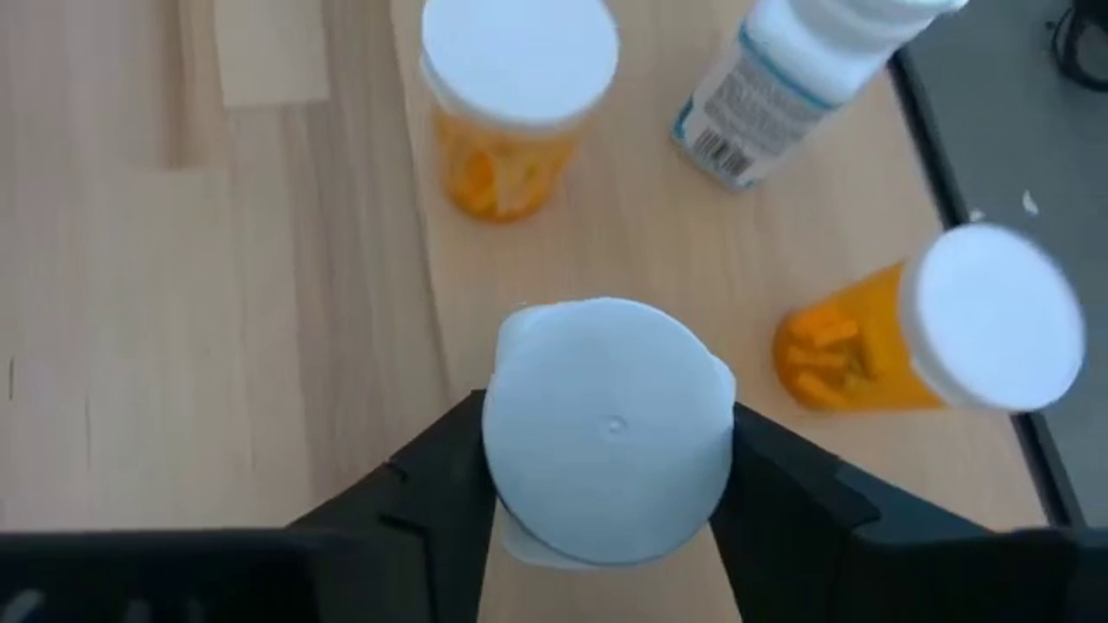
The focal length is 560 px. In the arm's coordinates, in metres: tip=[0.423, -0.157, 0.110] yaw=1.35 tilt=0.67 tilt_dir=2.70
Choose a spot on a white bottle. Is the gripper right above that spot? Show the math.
White bottle: at (605, 454)
Going straight down, the gripper lands at: (604, 407)
Error right in the picture ≈ -0.006 m
Error up in the picture ≈ -0.010 m
Picture right, in the arm's axes = (cos(yaw), sin(yaw)) = (cos(1.35), sin(1.35)) = (0.219, 0.976)
Picture up, in the arm's axes = (-sin(yaw), cos(yaw)) = (-0.976, 0.219)
Move = error right × picture right + error up × picture up = -0.006 × (0.219, 0.976) + (-0.010) × (-0.976, 0.219) = (0.008, -0.008) m
Target = tip + move = (0.423, -0.157) + (0.008, -0.008) = (0.431, -0.165) m
Length of the move = √(0.008² + (-0.008)²) = 0.011 m
Lined up (within 0.02 m)? 0.011 < 0.02, so yes
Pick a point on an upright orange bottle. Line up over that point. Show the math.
Upright orange bottle: at (511, 104)
Going straight down, the gripper lands at: (604, 407)
Error right in the picture ≈ -0.020 m
Error up in the picture ≈ 0.064 m
Picture right, in the arm's axes = (cos(yaw), sin(yaw)) = (cos(1.35), sin(1.35)) = (0.219, 0.976)
Picture up, in the arm's axes = (-sin(yaw), cos(yaw)) = (-0.976, 0.219)
Move = error right × picture right + error up × picture up = -0.020 × (0.219, 0.976) + 0.064 × (-0.976, 0.219) = (-0.067, -0.006) m
Target = tip + move = (0.423, -0.157) + (-0.067, -0.006) = (0.356, -0.163) m
Length of the move = √((-0.067)² + (-0.006)²) = 0.067 m
Already lined up (within 0.02 m)? 0.067 ≥ 0.02, so no
